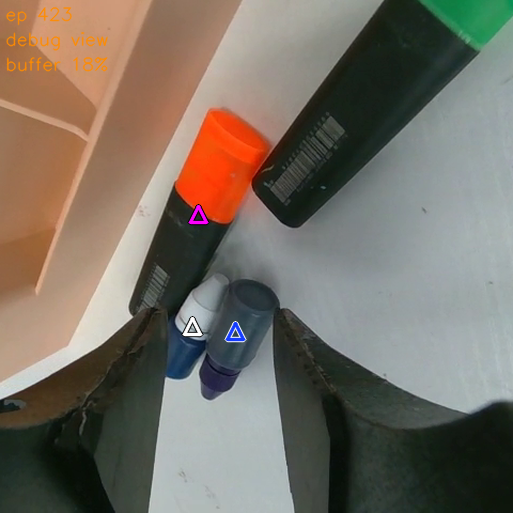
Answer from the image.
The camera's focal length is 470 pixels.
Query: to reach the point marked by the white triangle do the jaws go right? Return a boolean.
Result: false
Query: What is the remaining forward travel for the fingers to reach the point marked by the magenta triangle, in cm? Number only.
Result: 3.9
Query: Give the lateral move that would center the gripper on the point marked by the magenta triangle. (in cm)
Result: 0.8 left
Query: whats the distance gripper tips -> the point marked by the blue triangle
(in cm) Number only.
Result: 2.3
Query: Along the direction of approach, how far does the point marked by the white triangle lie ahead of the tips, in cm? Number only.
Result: 1.7
